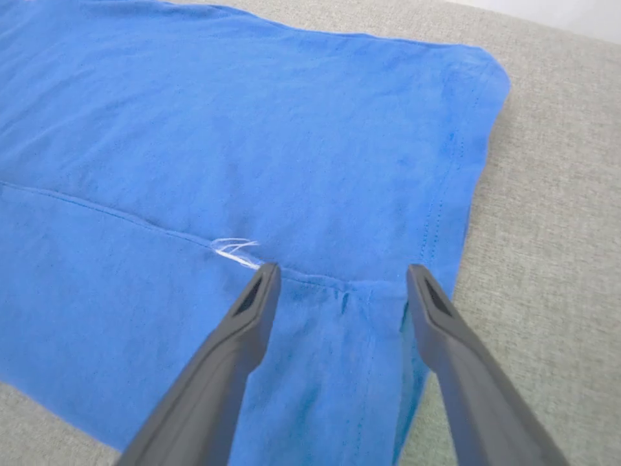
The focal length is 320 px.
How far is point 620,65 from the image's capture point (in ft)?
0.668

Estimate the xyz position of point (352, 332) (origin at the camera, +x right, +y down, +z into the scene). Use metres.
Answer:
(0.018, 0.043, 0.135)

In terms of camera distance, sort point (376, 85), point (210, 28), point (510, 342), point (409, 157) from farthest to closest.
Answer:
point (210, 28)
point (376, 85)
point (409, 157)
point (510, 342)

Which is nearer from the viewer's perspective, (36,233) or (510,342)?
(510,342)

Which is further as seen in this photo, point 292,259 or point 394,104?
point 394,104

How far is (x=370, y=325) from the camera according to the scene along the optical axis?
0.443 ft

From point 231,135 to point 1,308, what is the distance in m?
0.140

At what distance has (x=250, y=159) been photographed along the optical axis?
0.180 meters

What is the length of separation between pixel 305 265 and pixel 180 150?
0.099 metres

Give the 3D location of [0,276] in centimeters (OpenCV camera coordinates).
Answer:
(-15.2, 2.1, 16.7)

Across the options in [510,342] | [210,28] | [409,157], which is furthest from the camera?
[210,28]

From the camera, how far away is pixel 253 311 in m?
0.088

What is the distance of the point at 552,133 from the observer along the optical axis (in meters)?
0.177

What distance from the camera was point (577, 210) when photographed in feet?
0.499

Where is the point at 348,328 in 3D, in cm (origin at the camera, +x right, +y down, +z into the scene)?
(1.7, 4.2, 13.6)

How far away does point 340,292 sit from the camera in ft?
0.470

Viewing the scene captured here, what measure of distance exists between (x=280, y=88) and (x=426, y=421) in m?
0.194

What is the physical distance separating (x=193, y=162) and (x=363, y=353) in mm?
134

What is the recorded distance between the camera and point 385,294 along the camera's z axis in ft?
0.455

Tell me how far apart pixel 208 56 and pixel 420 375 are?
0.226 metres

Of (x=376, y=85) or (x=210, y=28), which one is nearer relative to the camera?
(x=376, y=85)

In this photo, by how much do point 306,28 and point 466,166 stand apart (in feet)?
0.577

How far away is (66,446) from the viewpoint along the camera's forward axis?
13.9cm
